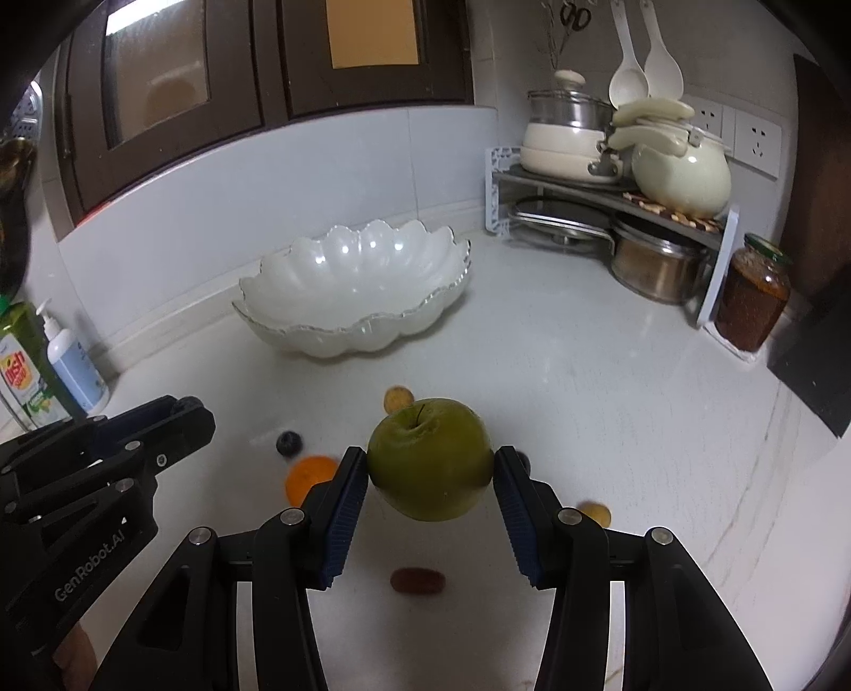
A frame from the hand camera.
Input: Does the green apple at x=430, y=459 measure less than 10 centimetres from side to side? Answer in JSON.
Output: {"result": true}
